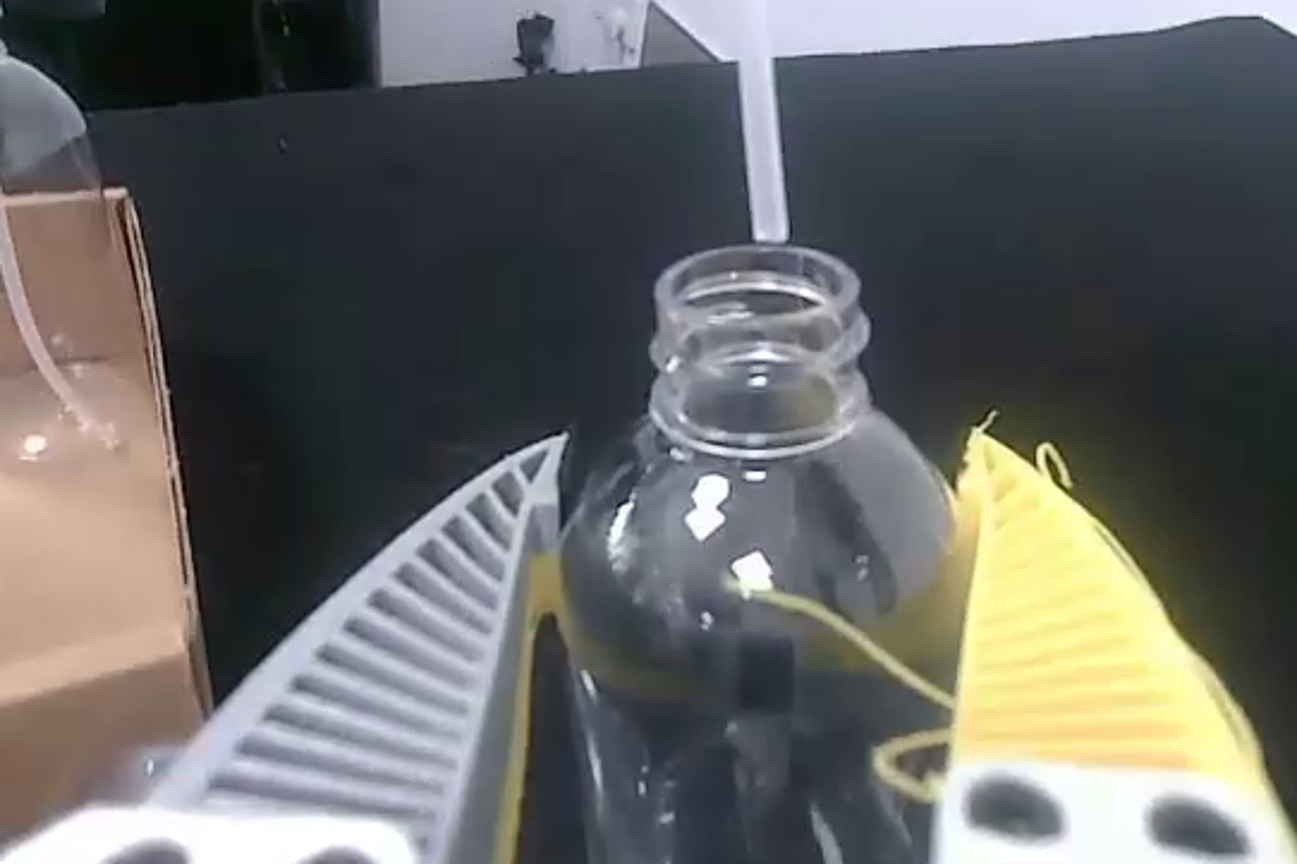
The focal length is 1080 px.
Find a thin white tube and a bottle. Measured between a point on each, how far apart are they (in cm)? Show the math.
Thin white tube: pixel (769, 192), depth: about 47.8 cm
Bottle: pixel (735, 719), depth: about 10.5 cm
Offset across the image: about 9.2 cm
Depth offset = 47.8 - 10.5 = 37.3 cm
Total distance = sqrt(offset across the image^2 + depth offset^2) = sqrt(9.2^2 + 37.3^2) = 38.4 cm
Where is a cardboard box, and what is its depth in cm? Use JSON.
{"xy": [104, 678], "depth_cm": 17.8}
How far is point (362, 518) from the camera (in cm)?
29.5
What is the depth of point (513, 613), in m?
0.100
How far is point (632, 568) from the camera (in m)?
0.108
